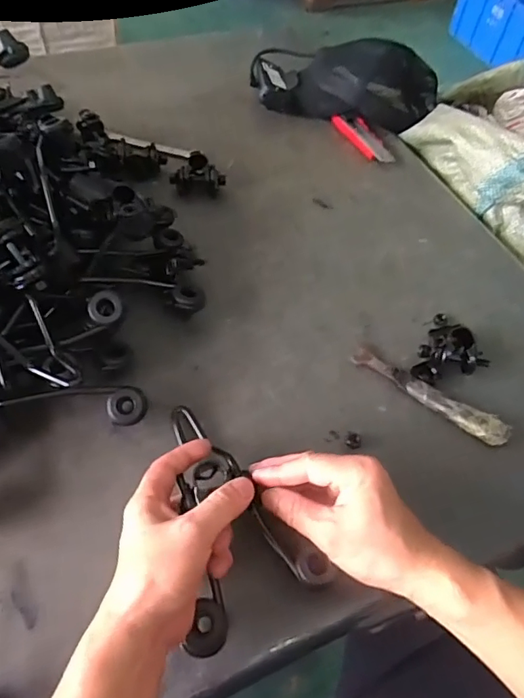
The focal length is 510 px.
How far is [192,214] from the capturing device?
0.65 meters

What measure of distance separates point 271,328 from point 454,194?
370 mm

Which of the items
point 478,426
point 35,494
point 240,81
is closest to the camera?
point 35,494

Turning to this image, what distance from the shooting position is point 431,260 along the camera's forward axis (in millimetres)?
625

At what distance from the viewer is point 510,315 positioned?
0.57m

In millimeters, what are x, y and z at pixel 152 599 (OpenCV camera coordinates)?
(-66, 150, 307)

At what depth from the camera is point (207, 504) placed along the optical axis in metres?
0.35

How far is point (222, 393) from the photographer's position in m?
0.50

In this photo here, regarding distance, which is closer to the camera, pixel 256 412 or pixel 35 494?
pixel 35 494

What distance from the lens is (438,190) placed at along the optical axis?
721 millimetres

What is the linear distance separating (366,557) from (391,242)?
0.41 meters

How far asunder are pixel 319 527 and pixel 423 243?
416 mm

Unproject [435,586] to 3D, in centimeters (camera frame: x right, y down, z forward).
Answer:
(11.2, 15.3, 33.1)

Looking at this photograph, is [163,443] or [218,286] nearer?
[163,443]

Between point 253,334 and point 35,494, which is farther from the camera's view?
point 253,334

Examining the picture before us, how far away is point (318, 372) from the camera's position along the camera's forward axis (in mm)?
518

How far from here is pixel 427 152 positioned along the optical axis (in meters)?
0.75

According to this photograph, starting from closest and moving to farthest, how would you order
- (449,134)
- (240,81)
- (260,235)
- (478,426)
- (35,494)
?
(35,494)
(478,426)
(260,235)
(449,134)
(240,81)

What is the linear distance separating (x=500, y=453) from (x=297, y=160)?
18.71 inches

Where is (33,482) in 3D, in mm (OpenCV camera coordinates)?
(-193, 113, 432)

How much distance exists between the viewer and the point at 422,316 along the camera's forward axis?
575 millimetres

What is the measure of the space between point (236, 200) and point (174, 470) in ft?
1.31

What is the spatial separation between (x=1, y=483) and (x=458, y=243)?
1.879 ft
